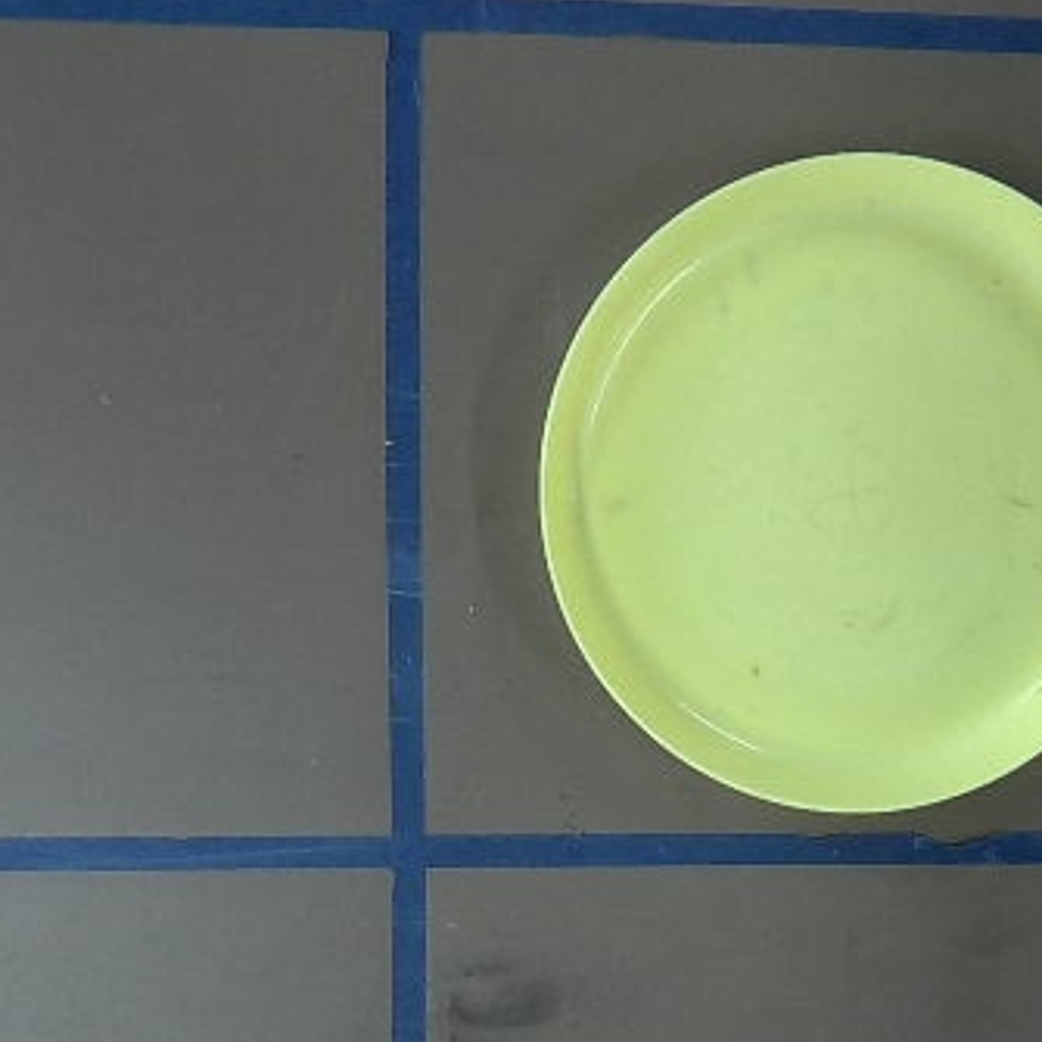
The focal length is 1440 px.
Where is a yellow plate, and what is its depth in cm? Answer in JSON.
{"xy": [860, 483], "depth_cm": 42.6}
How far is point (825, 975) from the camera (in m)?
0.448
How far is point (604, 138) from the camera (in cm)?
41.1
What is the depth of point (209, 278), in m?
0.407
